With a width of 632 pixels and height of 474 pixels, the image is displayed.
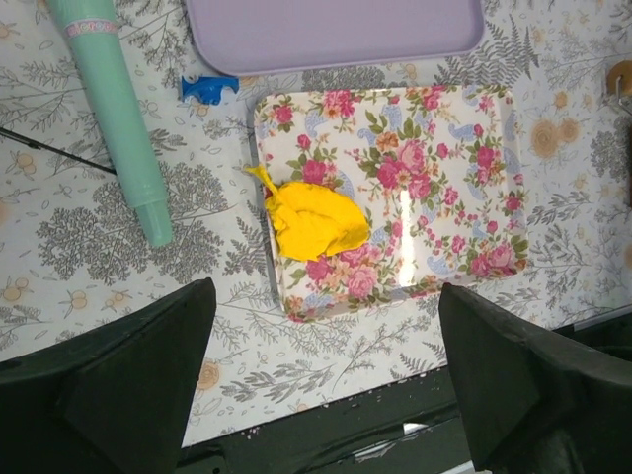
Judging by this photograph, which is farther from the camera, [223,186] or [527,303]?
[527,303]

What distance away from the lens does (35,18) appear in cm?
34.0

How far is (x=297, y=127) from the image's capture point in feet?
1.328

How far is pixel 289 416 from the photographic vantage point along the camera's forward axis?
41.5cm

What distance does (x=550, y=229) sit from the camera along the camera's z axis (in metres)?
0.508

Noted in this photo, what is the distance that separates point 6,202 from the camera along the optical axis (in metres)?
0.338

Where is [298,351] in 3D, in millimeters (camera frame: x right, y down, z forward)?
(-17, 111, 415)

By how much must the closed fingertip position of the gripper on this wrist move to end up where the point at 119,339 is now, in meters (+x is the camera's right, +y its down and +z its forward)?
(-0.046, 0.002, -0.057)

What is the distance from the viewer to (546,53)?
1.631ft

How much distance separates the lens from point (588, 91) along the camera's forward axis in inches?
20.46

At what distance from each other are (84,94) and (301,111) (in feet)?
0.602

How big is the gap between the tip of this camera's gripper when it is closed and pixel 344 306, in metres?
0.276

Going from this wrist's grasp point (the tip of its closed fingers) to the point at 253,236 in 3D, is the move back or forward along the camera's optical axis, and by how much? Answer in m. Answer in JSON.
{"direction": "forward", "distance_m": 0.249}

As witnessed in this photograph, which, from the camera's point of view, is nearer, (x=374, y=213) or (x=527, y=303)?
(x=374, y=213)

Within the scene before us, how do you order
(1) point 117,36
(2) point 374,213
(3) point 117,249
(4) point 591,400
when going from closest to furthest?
(4) point 591,400 < (1) point 117,36 < (3) point 117,249 < (2) point 374,213

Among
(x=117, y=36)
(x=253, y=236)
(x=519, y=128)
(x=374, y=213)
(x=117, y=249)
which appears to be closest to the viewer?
(x=117, y=36)

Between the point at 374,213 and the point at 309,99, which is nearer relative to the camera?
the point at 309,99

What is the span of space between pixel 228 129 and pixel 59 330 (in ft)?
0.722

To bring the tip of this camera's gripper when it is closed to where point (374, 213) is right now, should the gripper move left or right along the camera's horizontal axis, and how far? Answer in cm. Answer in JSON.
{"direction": "right", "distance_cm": 5.6}

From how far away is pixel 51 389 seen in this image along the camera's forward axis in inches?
2.60

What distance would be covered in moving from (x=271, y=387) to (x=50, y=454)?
0.359 m

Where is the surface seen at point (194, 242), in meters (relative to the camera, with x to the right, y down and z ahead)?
(-0.108, 0.005, 0.382)

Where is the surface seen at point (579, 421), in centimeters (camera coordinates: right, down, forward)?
(4.1, 2.9, 6.4)

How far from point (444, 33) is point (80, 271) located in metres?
0.425

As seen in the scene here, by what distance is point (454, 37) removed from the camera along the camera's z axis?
45.4cm

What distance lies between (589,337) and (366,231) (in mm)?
350

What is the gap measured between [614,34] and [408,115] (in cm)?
33.2
